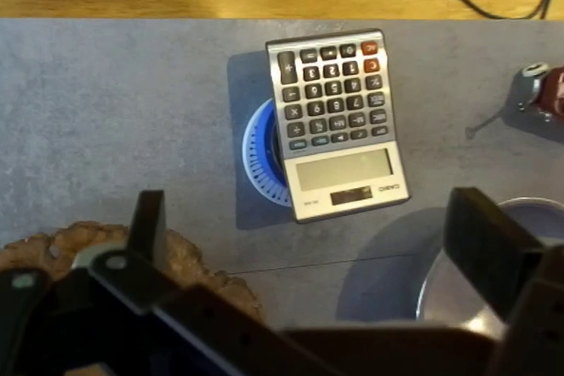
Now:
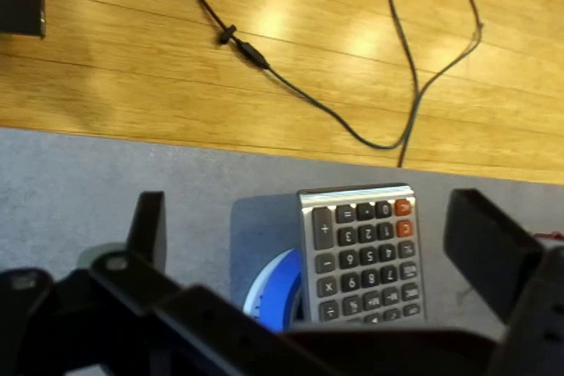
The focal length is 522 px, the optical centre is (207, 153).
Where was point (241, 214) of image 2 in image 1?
[235, 67]
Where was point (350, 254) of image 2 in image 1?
[314, 87]
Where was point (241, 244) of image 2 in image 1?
[237, 90]
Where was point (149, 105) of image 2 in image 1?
[250, 7]
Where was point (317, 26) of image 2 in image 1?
out of view
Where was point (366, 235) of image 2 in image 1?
[331, 71]
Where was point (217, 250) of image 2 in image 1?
[217, 95]
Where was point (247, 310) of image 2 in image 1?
[246, 139]
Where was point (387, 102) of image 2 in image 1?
out of view
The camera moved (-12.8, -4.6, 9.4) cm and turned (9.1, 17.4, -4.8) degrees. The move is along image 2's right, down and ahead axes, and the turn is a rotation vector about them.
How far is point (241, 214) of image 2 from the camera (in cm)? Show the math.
Same point in image 1: (235, 67)
Lens distortion: small
With the camera's turn undone = (235, 67) rotated by (-9.1, -17.4, 4.8) degrees = (78, 146)
Parallax in x = 78 - 241 = -163 px
Pixels from centre = 78 - 207 = -129 px
Depth = (focal length × move right - pixels from centre × move ahead) / parallax = (522 × (-12.8) - (-129) × 9.4) / (-163) = (-6681.6 - (-1212.6)) / (-163) = -5469 / (-163) = 33.6 cm
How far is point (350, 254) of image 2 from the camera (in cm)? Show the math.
Same point in image 1: (314, 87)
Lens distortion: small
With the camera's turn undone = (314, 87) rotated by (-9.1, -17.4, 4.8) degrees = (155, 174)
Parallax in x = 155 - 350 = -195 px
Pixels from centre = 155 - 207 = -52 px
Depth = (focal length × move right - pixels from centre × move ahead) / parallax = (522 × (-12.8) - (-52) × 9.4) / (-195) = (-6681.6 - (-488.8)) / (-195) = -6192.8 / (-195) = 31.8 cm
